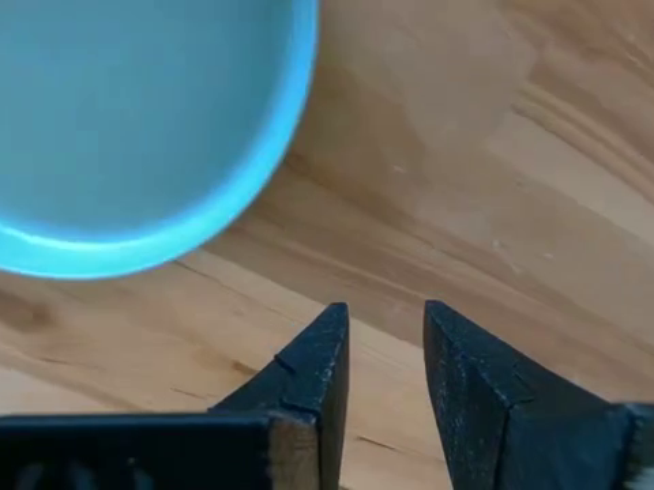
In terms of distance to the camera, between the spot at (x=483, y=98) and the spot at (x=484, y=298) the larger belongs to the spot at (x=484, y=298).
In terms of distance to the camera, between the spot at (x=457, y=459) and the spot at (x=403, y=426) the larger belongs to the spot at (x=403, y=426).
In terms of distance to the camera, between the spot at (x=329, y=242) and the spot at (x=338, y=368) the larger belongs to the spot at (x=329, y=242).
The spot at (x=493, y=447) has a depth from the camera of 65mm.
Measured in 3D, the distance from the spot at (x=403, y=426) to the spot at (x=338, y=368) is 163mm.
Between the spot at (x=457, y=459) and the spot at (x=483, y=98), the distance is 132mm.
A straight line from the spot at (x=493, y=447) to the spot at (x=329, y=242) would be 126mm long.
